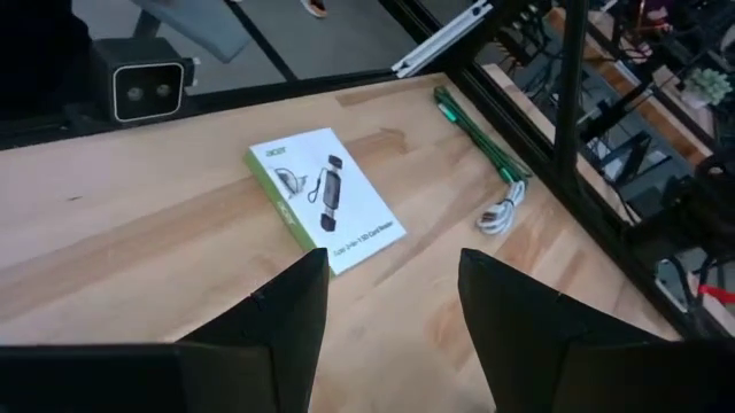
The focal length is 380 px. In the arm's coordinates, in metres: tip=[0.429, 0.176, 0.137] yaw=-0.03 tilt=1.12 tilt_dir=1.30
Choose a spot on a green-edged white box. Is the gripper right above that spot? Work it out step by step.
Green-edged white box: at (338, 216)
Where the gripper would land: (267, 386)
Offset right in the picture ≈ 0.028 m
Offset up in the picture ≈ 0.118 m
Picture right, in the arm's axes = (cos(yaw), sin(yaw)) = (cos(-0.03), sin(-0.03)) = (1.000, -0.030)
Picture up, in the arm's axes = (-sin(yaw), cos(yaw)) = (0.030, 1.000)
Move = offset right × picture right + offset up × picture up = 0.028 × (1.000, -0.030) + 0.118 × (0.030, 1.000) = (0.032, 0.117) m
Goal = tip + move = (0.429, 0.176) + (0.032, 0.117) = (0.461, 0.293) m
Distance to move = √(0.032² + 0.117²) = 0.121 m
Lined up (within 0.02 m)? 0.121 ≥ 0.02, so no
